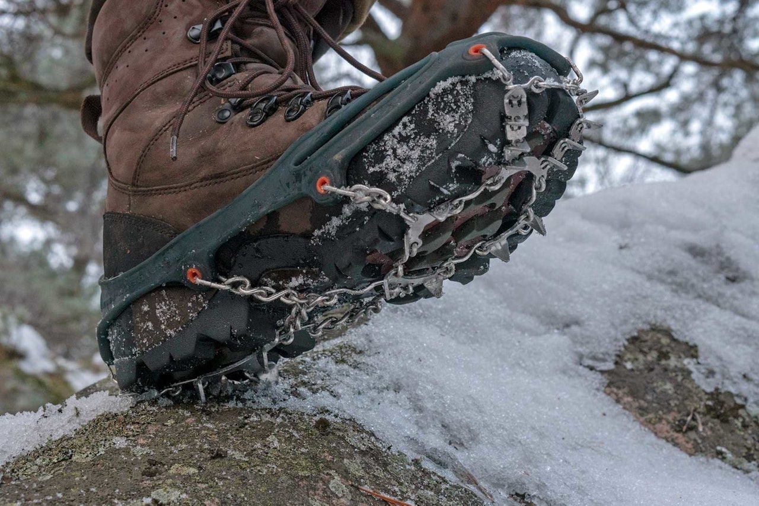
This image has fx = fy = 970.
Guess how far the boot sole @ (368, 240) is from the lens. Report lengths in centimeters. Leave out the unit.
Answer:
51.3
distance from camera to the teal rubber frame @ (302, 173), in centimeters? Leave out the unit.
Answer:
51.7
